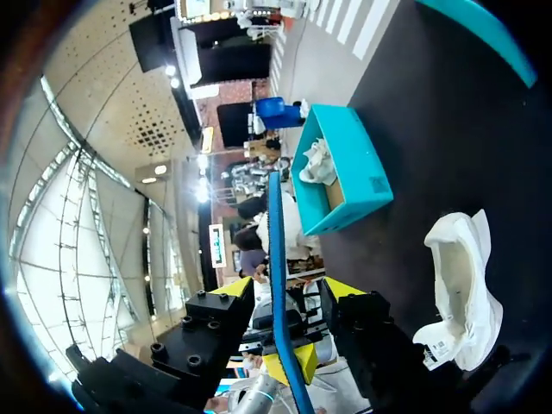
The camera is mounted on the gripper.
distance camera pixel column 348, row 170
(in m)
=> 0.38 m
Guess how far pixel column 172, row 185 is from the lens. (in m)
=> 5.96 m
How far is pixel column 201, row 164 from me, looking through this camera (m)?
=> 6.15 m
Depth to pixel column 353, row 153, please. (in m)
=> 0.39 m
